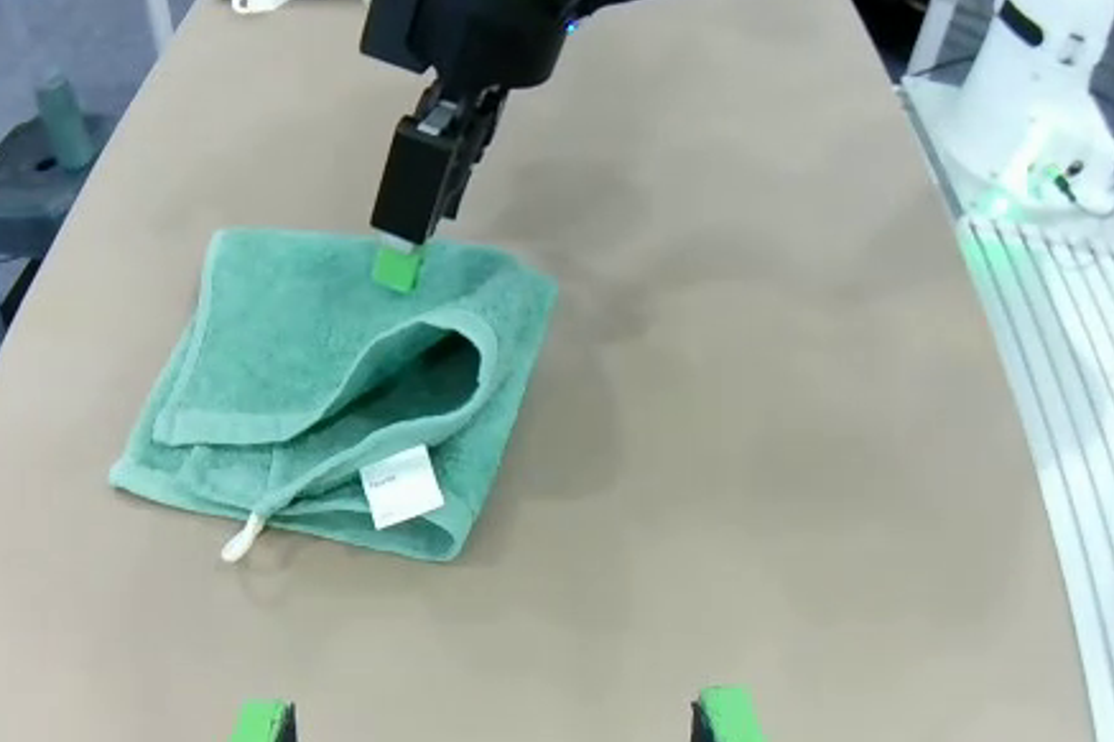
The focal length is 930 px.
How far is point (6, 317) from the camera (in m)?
1.503
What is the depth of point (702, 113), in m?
0.623
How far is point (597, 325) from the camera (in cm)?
50.6
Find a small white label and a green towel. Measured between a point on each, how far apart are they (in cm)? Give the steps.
Small white label: pixel (404, 493), depth ~ 42.0 cm
Green towel: pixel (307, 373), depth ~ 48.0 cm
Difference in the image plane ~ 8.5 cm
Depth difference = 48.0 - 42.0 = 6.0 cm
Distance = sqrt(difference in the image plane**2 + depth difference**2) = sqrt(8.5**2 + 6.0**2) = 10.4 cm
